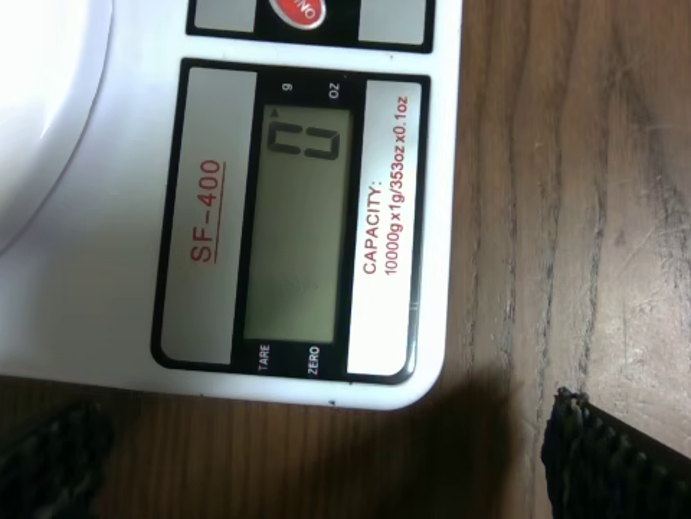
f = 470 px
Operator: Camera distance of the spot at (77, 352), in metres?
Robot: 0.10
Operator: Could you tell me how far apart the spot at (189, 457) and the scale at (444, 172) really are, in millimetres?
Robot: 94
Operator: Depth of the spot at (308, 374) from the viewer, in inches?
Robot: 4
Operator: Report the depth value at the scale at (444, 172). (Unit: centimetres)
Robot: 10
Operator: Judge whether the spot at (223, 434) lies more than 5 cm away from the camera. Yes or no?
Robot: yes
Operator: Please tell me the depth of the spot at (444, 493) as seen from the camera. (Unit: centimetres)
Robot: 11
